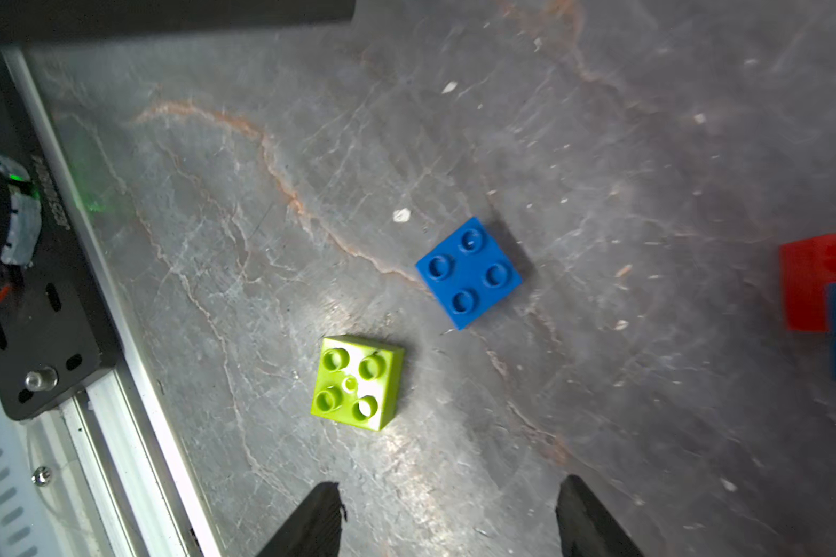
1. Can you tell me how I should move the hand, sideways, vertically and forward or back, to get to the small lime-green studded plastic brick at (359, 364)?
Left: 0.036 metres, up: 0.003 metres, forward: 0.059 metres.
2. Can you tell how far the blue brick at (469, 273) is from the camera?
0.143 metres.
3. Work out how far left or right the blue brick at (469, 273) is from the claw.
Right: 0.008 metres.
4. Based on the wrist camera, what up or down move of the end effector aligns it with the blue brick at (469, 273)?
Up: 0.036 metres.
